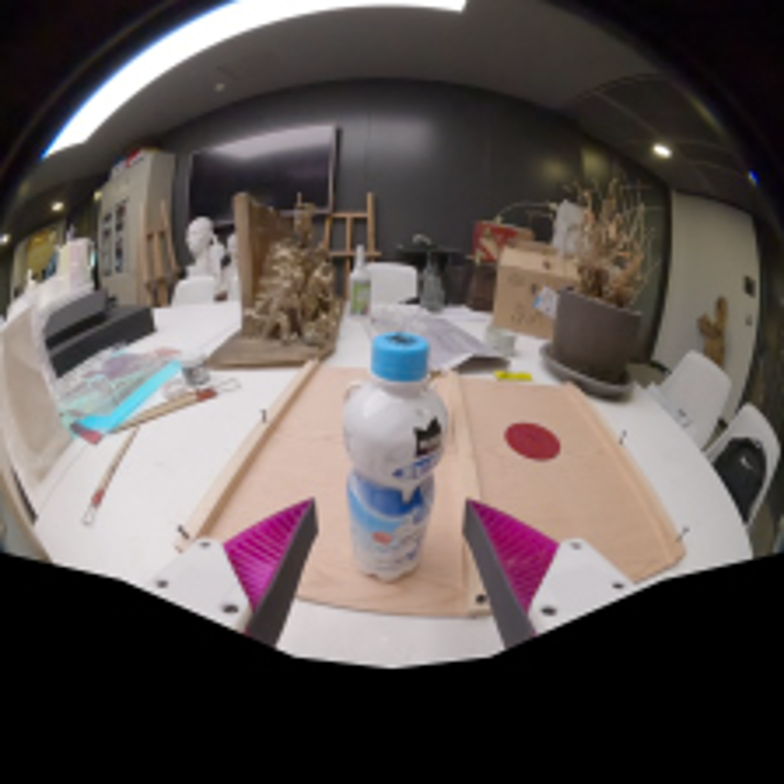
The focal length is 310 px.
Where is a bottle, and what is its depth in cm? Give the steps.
Pixel: (397, 425)
Edge pixels: (351, 456), (439, 456)
Size in pixels = 439 - 351 = 88 px
True size ≈ 4.8 cm
Depth = focal length * true size / size in pixels = 310 * 4.8 / 88 = 16.9 cm
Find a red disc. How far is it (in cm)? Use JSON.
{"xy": [533, 442], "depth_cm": 42.3}
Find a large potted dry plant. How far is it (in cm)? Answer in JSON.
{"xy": [596, 323], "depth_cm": 52.8}
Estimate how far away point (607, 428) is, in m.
0.43
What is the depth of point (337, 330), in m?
0.79
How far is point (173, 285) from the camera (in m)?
2.24
